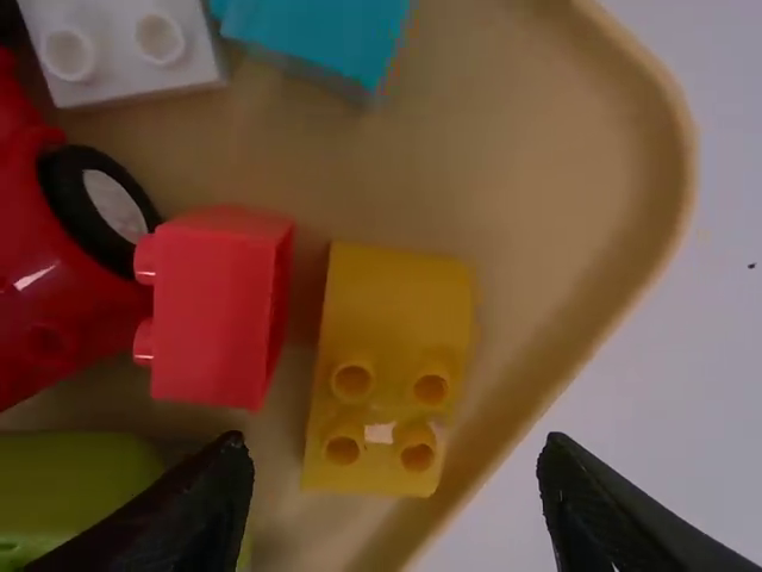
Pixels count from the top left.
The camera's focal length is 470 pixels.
**Question:** distance camera the red block at pixel (x=216, y=315)
A) 158 millimeters
B) 80 millimeters
**Answer:** B

**Question:** Estimate depth: the blue block at pixel (x=316, y=33).
A) 37 millimeters
B) 18 millimeters
C) 75 millimeters
D) 150 millimeters
**Answer:** C

**Question:** What is the depth value of the yellow block at pixel (x=405, y=299)?
A) 305 millimeters
B) 96 millimeters
C) 171 millimeters
**Answer:** B

**Question:** How wide must the gripper open to fit around the yellow block at pixel (x=405, y=299)?
A) 30 millimeters
B) 10 millimeters
C) 53 millimeters
D) 17 millimeters
**Answer:** A

